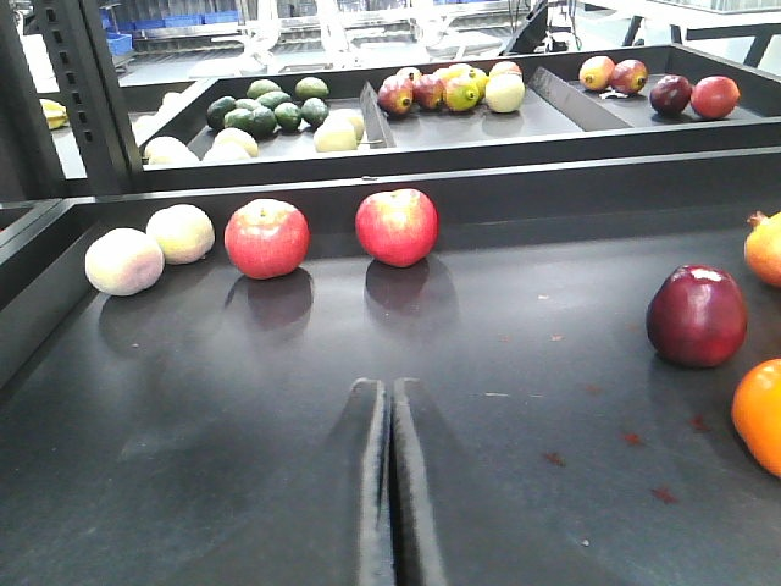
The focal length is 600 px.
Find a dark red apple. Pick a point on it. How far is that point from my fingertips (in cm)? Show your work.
Where the fingertips would meet: at (387, 425), depth ≈ 12.0 cm
Dark red apple: at (698, 316), depth ≈ 49.3 cm
Ahead = object depth - fingertip depth = 49.3 - 12.0 = 37.3 cm
Right of the fingertips ≈ 25.3 cm
Down from the fingertips ≈ 0.4 cm
Distance = √(ahead² + right² + down²) = √(37.3² + 25.3² + 0.4²) = 45.1 cm
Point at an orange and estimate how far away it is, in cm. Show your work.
Pixel: (763, 243)
Edges: (762, 213), (762, 280)
Size in the image = 280 - 213 = 67 px
Actual size ≈ 7.0 cm
Distance = focal length · actual size / size in the image = 600 · 7.0 / 67 = 62.7 cm
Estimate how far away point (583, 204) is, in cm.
82.9
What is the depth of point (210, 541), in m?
0.408
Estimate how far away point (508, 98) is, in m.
1.309
